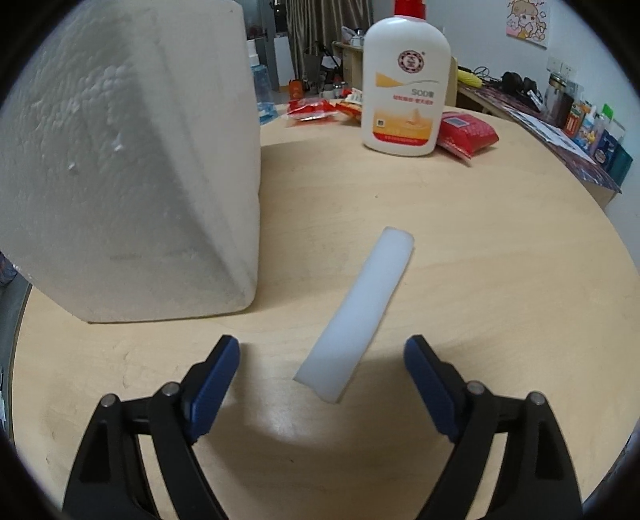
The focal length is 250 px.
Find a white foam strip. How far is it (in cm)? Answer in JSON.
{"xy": [355, 316], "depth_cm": 12.3}
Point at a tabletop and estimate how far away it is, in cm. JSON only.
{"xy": [481, 280], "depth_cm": 13.8}
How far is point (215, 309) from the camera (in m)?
0.125
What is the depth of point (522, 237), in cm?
15.7
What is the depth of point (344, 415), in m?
0.101
